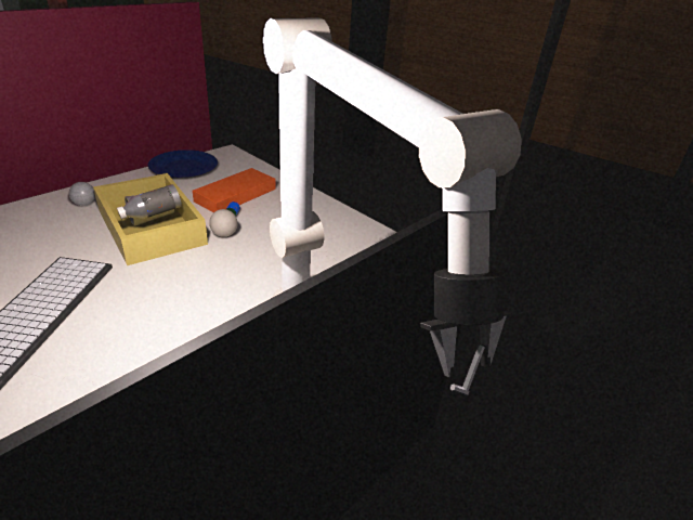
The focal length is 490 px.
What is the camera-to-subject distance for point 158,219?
134.7 cm

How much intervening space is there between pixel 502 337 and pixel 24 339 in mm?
1649

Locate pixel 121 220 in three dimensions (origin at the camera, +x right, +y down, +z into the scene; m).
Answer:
(-0.613, -0.108, 1.329)

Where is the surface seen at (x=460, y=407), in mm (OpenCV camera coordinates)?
(394, 510, 1681)

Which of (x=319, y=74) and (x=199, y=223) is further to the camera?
(x=199, y=223)

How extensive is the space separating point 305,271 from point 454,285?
496 millimetres

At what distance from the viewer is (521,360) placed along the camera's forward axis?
1.890 m

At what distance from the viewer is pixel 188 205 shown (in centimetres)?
127.8

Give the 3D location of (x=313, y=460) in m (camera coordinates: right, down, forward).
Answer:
(-0.071, 0.433, 1.050)

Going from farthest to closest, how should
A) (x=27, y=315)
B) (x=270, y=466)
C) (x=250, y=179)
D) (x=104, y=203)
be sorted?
1. (x=250, y=179)
2. (x=104, y=203)
3. (x=27, y=315)
4. (x=270, y=466)

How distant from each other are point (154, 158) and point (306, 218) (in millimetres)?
939

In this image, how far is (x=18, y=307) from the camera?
100.2 cm

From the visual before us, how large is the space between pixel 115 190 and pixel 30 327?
1.670ft

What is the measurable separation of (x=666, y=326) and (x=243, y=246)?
6.214 ft

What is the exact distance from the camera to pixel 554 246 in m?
2.609

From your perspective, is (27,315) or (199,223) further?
(199,223)

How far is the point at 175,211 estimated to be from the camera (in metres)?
1.387

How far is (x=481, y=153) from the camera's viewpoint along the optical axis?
51.7cm

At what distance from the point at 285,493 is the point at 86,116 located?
130.5cm

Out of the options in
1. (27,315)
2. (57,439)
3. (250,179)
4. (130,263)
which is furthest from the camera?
(250,179)

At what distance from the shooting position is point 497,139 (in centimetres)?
52.6

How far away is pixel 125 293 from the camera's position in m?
1.087
